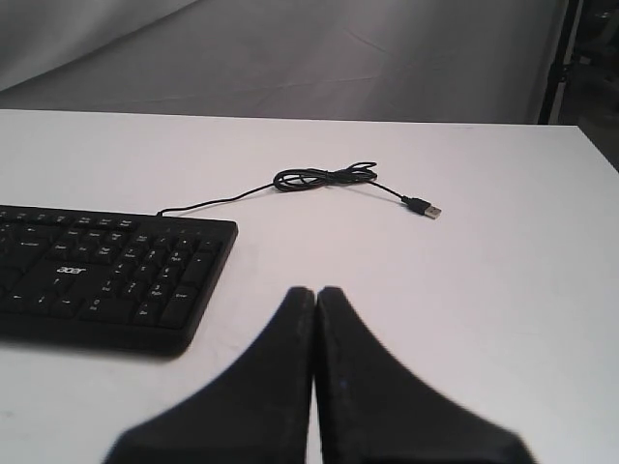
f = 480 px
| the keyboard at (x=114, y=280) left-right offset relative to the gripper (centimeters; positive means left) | +14.6 |
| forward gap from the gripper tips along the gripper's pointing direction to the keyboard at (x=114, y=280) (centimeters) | 22.2 |
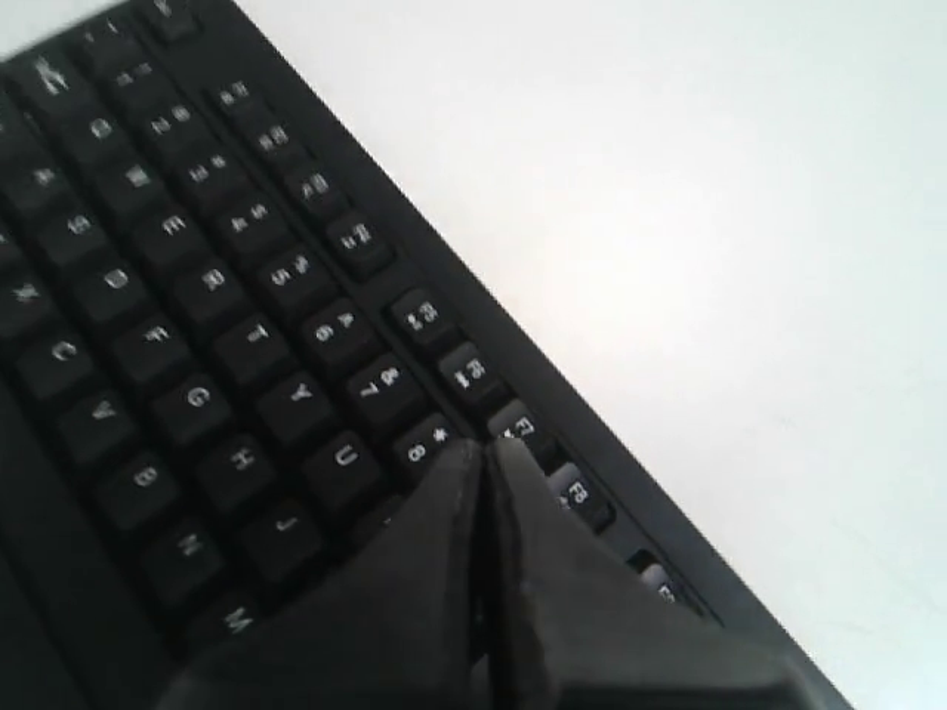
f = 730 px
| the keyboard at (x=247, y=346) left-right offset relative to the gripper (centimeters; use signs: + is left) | +5.6 |
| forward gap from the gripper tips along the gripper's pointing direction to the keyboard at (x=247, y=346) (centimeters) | 6.7 |
